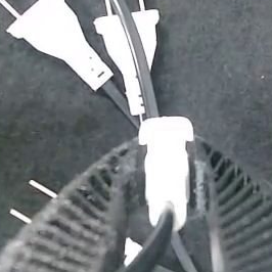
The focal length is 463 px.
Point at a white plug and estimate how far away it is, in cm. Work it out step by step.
Pixel: (167, 173)
Edges: (145, 173), (188, 173)
Apparent span = 188 - 145 = 43 px
Physical span ~ 1.1 cm
Distance from the camera = focal length * physical span / apparent span = 463 * 1.1 / 43 = 11.8 cm
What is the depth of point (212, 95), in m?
0.187
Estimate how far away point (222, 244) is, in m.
0.094
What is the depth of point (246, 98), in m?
0.188
